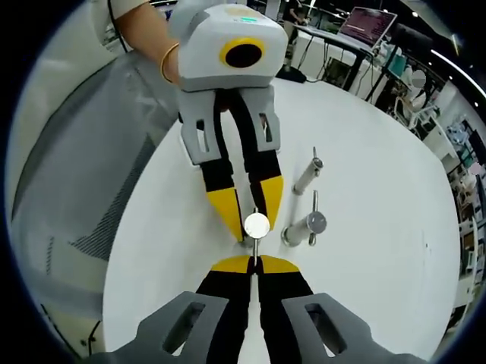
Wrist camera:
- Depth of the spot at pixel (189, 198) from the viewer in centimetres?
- 18.7cm, roughly.
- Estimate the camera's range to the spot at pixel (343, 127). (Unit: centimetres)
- It's 29.1cm away.
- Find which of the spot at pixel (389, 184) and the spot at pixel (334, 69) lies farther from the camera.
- The spot at pixel (334, 69) is further.
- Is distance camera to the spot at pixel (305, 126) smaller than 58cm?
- yes
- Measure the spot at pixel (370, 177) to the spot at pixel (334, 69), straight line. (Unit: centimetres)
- Approximately 206.9cm.
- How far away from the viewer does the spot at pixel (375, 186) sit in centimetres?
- It's about 22.8cm away.
